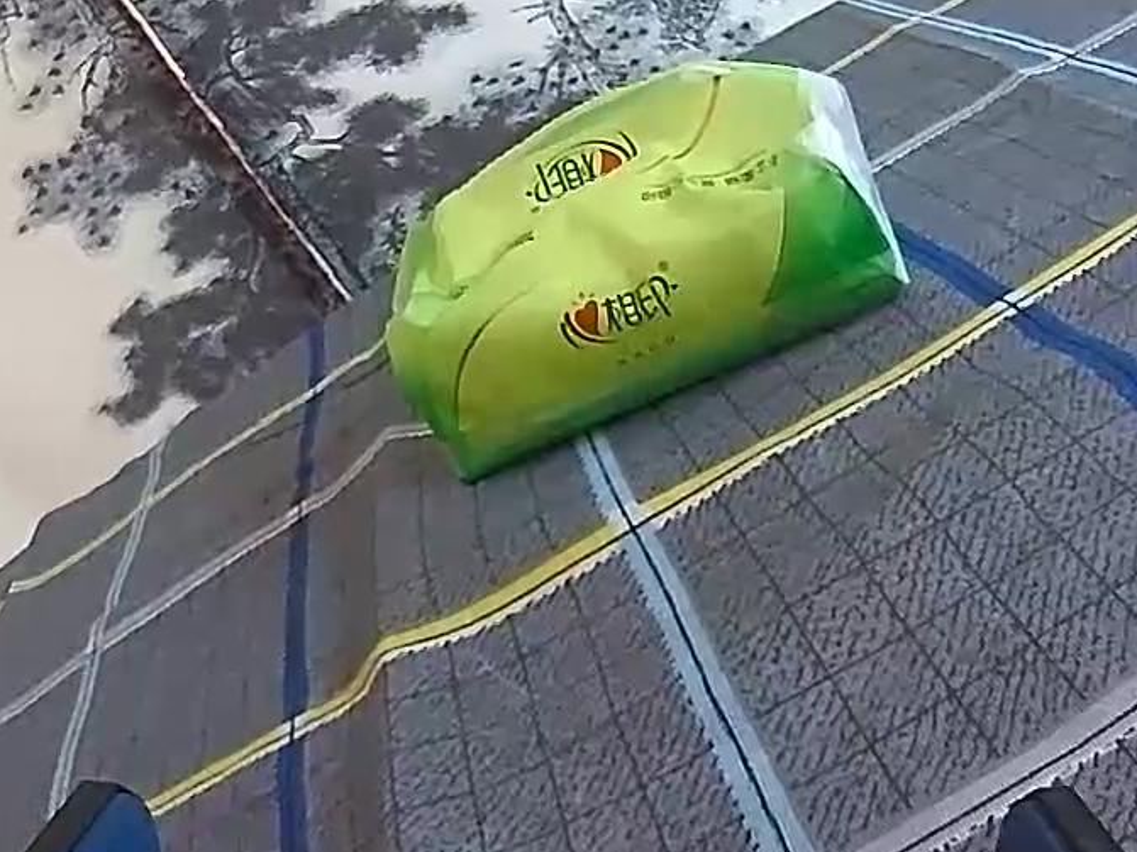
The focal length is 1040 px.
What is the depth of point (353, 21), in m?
0.57
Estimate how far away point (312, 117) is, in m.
0.59
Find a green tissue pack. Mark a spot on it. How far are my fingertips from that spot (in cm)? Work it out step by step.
Where the fingertips would meet: pixel (581, 780), depth ≈ 12.9 cm
Green tissue pack: pixel (685, 221), depth ≈ 25.4 cm
Ahead = object depth − fingertip depth = 25.4 − 12.9 = 12.5 cm
Right of the fingertips ≈ 2.7 cm
Down from the fingertips ≈ -10.5 cm
Straight-line distance = √(ahead² + right² + down²) = √(12.5² + 2.7² + (-10.5)²) = 16.5 cm
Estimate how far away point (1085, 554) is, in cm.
16.8
